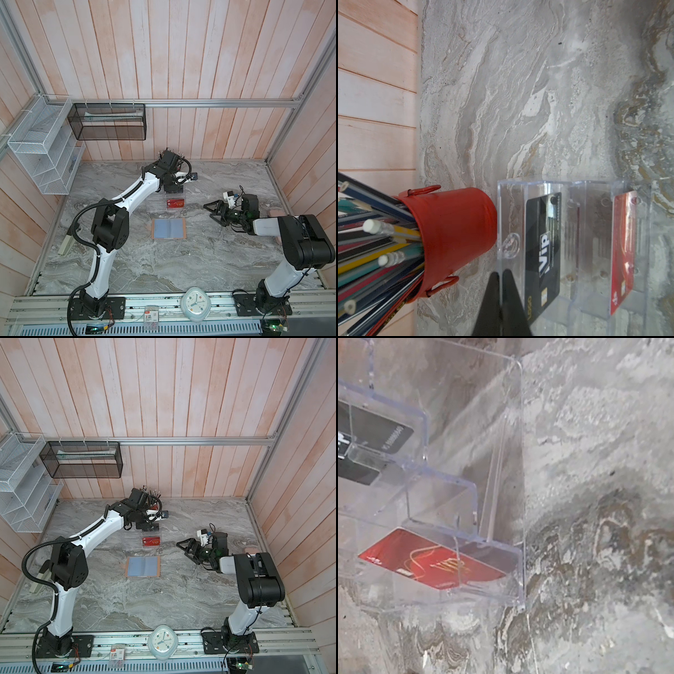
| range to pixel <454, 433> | 28.9 cm |
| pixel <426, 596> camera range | 30.7 cm |
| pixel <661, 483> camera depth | 14.3 cm |
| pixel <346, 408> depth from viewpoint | 19.4 cm |
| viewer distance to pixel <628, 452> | 15.7 cm |
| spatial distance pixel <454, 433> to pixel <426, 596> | 10.1 cm |
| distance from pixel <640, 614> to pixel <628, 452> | 4.9 cm |
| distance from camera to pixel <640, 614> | 14.3 cm |
